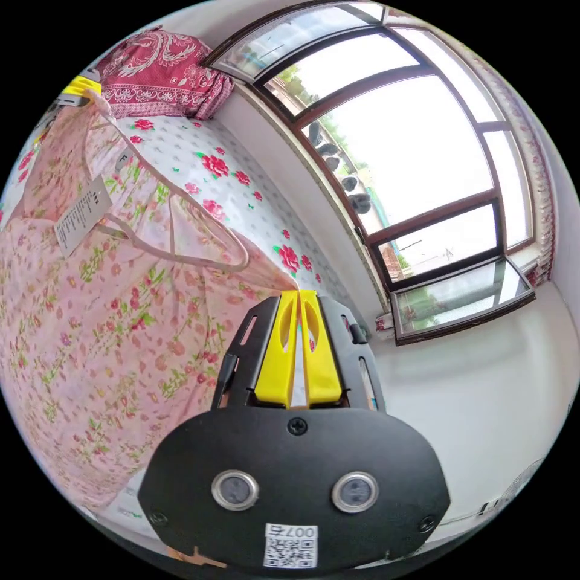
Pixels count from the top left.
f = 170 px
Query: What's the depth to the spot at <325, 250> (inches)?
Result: 54.5 inches
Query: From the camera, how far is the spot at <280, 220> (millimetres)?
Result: 1111 millimetres
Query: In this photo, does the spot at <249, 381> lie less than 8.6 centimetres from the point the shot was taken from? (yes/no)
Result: Yes
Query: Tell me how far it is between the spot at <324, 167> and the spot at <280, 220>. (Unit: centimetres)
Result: 61.1 centimetres
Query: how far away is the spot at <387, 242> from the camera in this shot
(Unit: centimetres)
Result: 133.2 centimetres
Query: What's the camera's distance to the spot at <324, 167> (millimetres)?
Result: 1121 millimetres
